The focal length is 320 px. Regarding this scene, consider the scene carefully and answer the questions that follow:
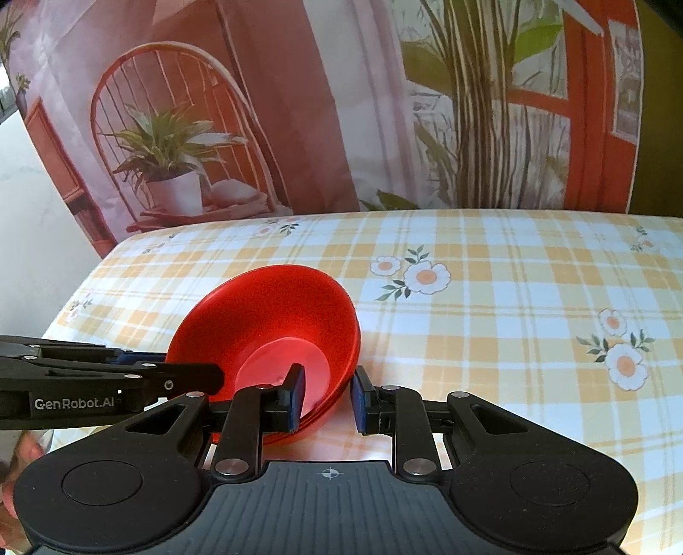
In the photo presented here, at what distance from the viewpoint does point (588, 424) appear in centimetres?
13.5

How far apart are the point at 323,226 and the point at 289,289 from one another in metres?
0.185

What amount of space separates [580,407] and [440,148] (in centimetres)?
32.4

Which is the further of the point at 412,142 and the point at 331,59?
the point at 412,142

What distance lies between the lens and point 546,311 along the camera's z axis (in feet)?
0.657

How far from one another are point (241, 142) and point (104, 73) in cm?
33.2

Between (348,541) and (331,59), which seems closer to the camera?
(348,541)

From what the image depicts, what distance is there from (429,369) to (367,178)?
305 millimetres

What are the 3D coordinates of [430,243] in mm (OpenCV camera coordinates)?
(98, -53, 291)

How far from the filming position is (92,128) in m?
0.460

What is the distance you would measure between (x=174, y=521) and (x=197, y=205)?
0.589 meters

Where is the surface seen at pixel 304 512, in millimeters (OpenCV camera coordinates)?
(-4, 36, 45)

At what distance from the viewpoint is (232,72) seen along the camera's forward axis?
33.8 cm

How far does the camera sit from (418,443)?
2.54 inches

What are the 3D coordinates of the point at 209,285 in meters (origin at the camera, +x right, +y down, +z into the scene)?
(-0.128, -0.015, 0.331)

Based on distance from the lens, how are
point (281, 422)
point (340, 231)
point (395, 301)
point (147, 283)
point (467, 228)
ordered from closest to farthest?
1. point (281, 422)
2. point (395, 301)
3. point (467, 228)
4. point (340, 231)
5. point (147, 283)

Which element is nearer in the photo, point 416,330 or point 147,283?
point 416,330

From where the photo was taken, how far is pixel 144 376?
133 millimetres

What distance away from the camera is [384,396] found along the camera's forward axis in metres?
0.100

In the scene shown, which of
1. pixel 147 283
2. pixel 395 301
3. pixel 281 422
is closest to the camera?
pixel 281 422

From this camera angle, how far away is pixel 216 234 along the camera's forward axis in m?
0.416

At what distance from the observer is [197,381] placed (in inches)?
6.20

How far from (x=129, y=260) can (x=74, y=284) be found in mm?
749
